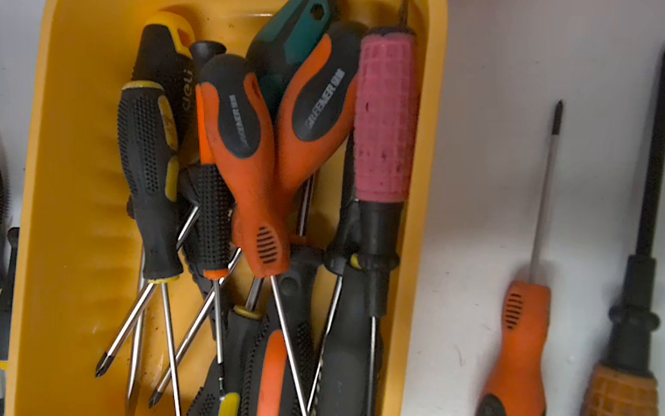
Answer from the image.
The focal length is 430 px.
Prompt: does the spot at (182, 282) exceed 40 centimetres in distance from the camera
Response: no

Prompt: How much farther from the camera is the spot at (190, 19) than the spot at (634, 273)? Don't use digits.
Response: five centimetres

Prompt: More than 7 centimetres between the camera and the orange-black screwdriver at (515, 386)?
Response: yes

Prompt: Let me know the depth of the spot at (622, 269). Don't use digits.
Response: nineteen centimetres

